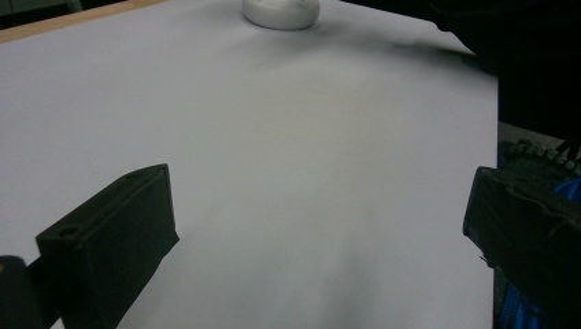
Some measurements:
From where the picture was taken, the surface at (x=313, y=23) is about 44.9 cm away.
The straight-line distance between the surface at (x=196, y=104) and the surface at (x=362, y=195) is 17.1 cm.
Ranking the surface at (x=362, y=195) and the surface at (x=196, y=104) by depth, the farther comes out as the surface at (x=196, y=104).
